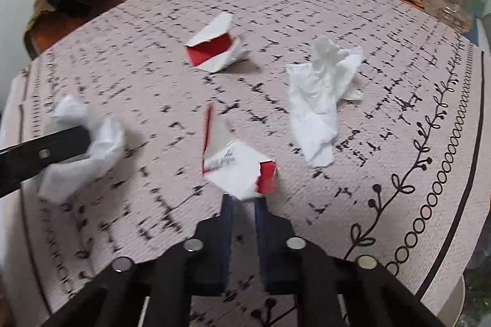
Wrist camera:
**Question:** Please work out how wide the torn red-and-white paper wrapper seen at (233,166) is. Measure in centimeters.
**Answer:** 3.4 centimeters

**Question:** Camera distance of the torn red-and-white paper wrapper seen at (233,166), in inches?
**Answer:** 5.8 inches

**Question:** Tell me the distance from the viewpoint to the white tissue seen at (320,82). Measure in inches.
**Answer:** 5.8 inches

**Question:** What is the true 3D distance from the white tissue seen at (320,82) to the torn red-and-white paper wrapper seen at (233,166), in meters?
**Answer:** 0.080 meters

